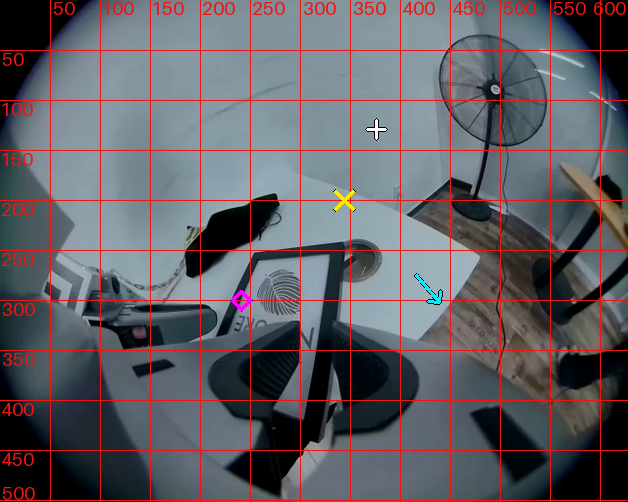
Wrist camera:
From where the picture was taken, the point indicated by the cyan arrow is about 120 mm away.
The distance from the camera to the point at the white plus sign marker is 587 mm.
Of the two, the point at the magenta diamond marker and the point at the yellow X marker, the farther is the point at the yellow X marker.
